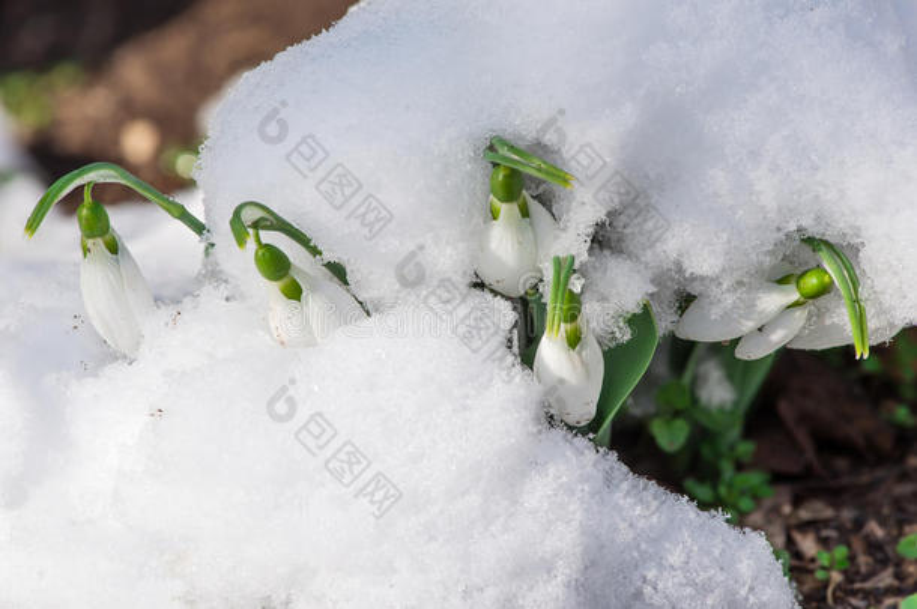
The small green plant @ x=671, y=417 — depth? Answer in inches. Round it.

That's 13 inches.

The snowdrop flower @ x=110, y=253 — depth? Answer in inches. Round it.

That's 11 inches.

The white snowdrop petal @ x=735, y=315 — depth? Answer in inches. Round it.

That's 11 inches.

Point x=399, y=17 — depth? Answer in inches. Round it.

That's 11 inches.

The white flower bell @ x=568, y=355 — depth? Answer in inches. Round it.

That's 10 inches.

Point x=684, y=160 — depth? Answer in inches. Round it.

That's 11 inches.

